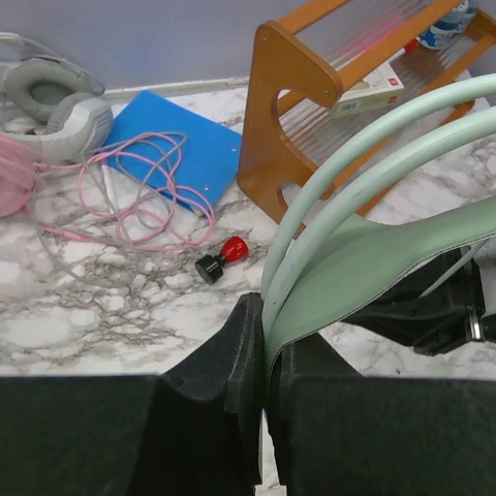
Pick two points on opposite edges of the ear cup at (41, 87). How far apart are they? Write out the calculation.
Real size ≈ 9.6 cm
Edge pixels: (17, 104), (69, 68)
Apparent size = √((69 - 17)² + (104 - 68)²) = 63 px
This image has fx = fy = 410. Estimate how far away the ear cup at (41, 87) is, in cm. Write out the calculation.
Depth = focal length · real size / apparent size = 410 · 9.6 / 63 = 62.5 cm
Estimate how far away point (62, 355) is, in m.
0.52
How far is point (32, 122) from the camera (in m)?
0.64
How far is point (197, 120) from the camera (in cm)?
68.8
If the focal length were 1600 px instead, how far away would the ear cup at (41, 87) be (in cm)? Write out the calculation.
Depth = focal length · real size / apparent size = 1600 · 9.6 / 63 = 243.8 cm
